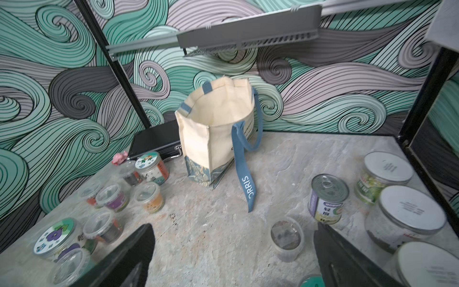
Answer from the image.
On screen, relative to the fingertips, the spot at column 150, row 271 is lower.
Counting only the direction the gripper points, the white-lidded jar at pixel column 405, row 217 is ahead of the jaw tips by 0.137 metres.
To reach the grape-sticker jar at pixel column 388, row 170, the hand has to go right.
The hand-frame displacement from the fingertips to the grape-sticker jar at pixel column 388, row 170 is 0.342 metres to the right, 0.127 metres down and 0.235 metres forward.
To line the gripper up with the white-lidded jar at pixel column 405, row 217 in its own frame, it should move 0.299 metres to the right and 0.149 metres down.
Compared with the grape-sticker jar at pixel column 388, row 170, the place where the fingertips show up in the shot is lower.
